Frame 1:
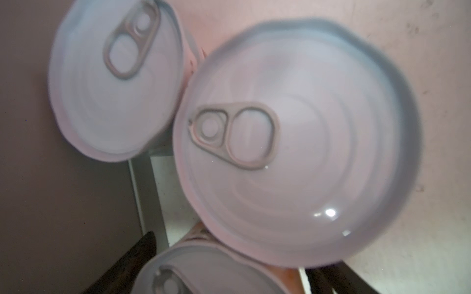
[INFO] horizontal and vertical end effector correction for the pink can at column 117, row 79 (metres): left by 0.047 and up by 0.080
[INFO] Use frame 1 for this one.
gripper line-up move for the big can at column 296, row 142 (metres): right by 0.024 and up by 0.064
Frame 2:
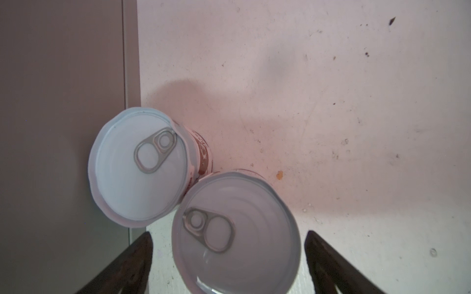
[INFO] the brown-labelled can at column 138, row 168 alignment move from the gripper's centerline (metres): left by 0.057 and up by 0.025
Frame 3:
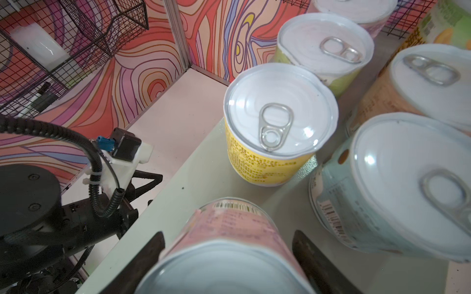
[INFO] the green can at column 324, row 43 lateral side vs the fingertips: right
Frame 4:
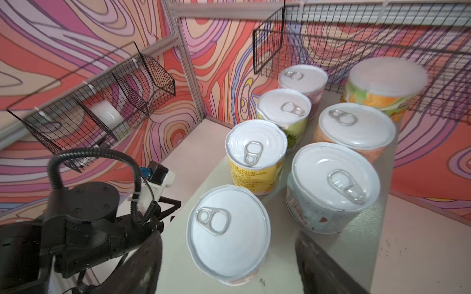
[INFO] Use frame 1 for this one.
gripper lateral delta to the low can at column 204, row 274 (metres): left by 0.007
